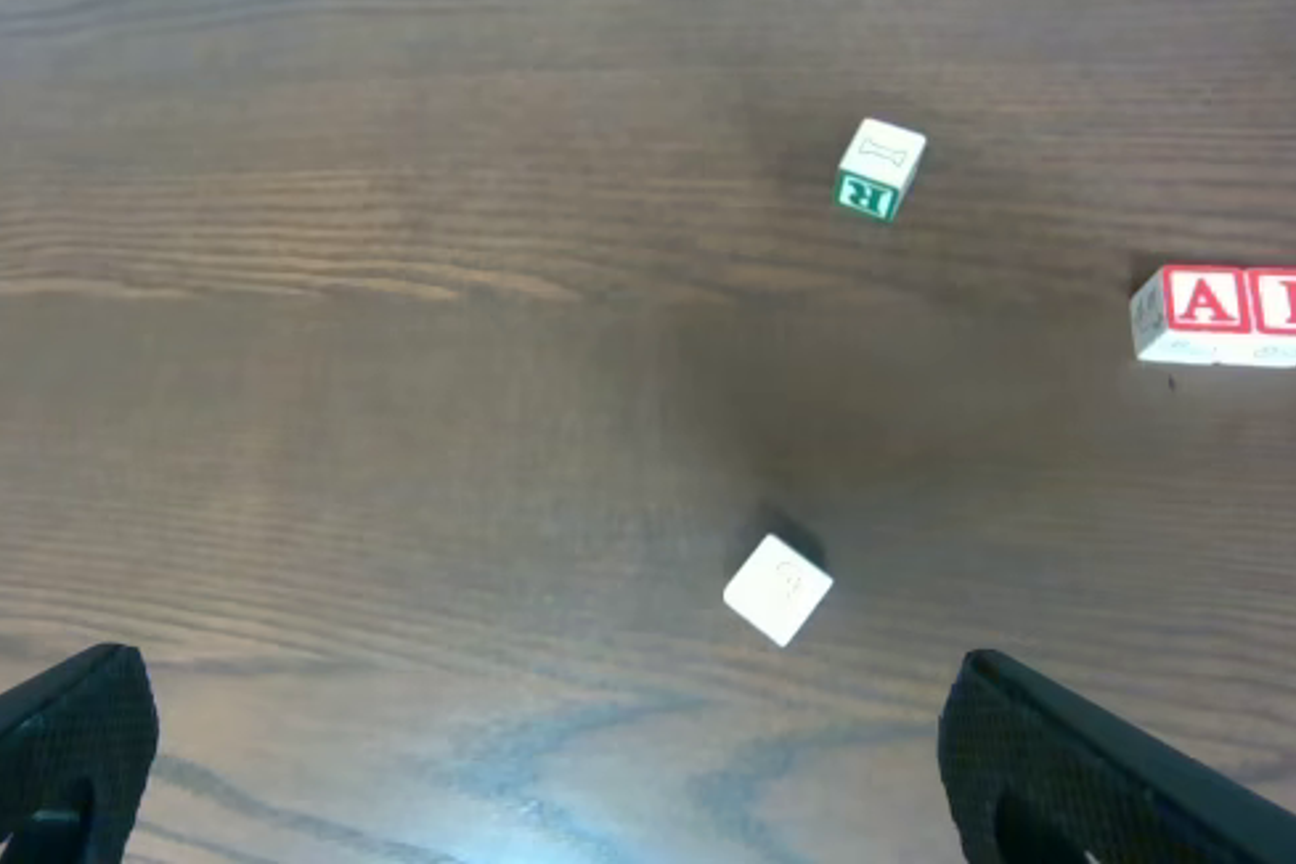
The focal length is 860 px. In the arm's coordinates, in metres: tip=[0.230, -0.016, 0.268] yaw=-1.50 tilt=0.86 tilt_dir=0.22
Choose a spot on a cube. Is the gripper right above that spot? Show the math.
Cube: at (883, 157)
Going straight down, the gripper lands at: (652, 725)
Gap right in the picture ≈ 0.115 m
Gap up in the picture ≈ 0.237 m
Picture right, in the arm's axes = (cos(yaw), sin(yaw)) = (cos(-1.50), sin(-1.50)) = (0.071, -0.997)
Picture up, in the arm's axes = (-sin(yaw), cos(yaw)) = (0.997, 0.071)
Move = gap right × picture right + gap up × picture up = 0.115 × (0.071, -0.997) + 0.237 × (0.997, 0.071) = (0.244, -0.098) m
New position = tip + move = (0.230, -0.016) + (0.244, -0.098) = (0.474, -0.114) m
Distance to move = √(0.244² + (-0.098)²) = 0.263 m
Lined up (within 0.02 m)? 0.263 ≥ 0.02, so no
